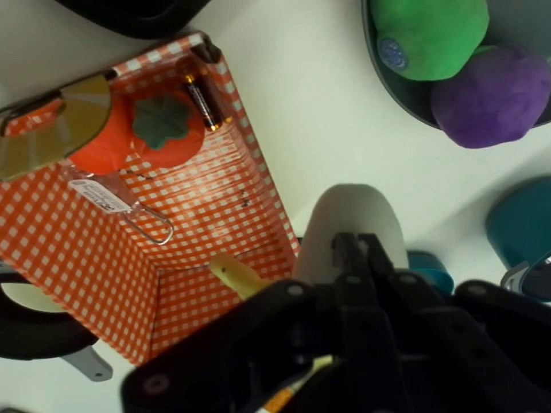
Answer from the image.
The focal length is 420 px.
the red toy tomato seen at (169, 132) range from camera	27.1 cm.
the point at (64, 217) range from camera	31.3 cm.
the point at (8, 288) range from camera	37.2 cm.
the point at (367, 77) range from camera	32.2 cm.
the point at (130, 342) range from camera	35.0 cm.
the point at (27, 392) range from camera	56.7 cm.
